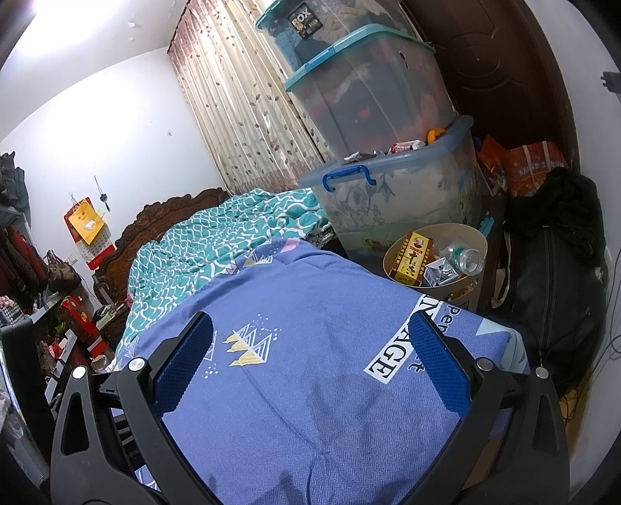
| pixel (226, 262) z distance from camera (centimetres) | 95 |
| 3D dist pixel (147, 144) to pixel (160, 398) (centimetres) | 285 |
| direct distance pixel (199, 80)–pixel (110, 261) (centimetres) | 205 |
| pixel (191, 251) observed depth (centimetres) | 176 |
| more remote of pixel (199, 80) and pixel (229, 244) | pixel (199, 80) |
| farther from viewpoint pixel (160, 398) vs pixel (110, 261) | pixel (110, 261) |
| depth at pixel (147, 144) (centimetres) | 198 |
